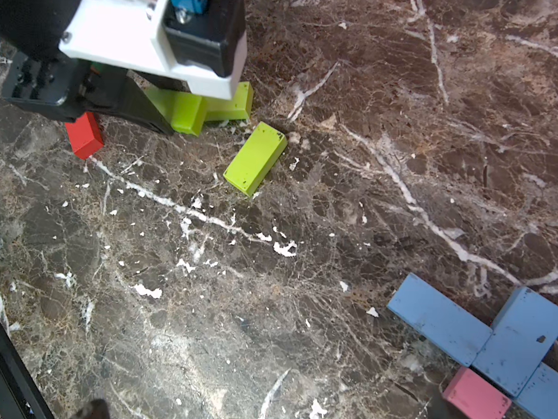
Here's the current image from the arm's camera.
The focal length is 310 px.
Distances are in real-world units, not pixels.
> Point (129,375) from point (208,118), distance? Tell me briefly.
Looks like 24.3 centimeters.
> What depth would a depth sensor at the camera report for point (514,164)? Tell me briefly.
The depth is 25.2 centimeters.
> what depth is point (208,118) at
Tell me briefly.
32.9 centimeters or so.
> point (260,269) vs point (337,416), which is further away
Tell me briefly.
Point (260,269) is the farther one.
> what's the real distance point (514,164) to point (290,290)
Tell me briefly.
It's about 19.6 centimeters.
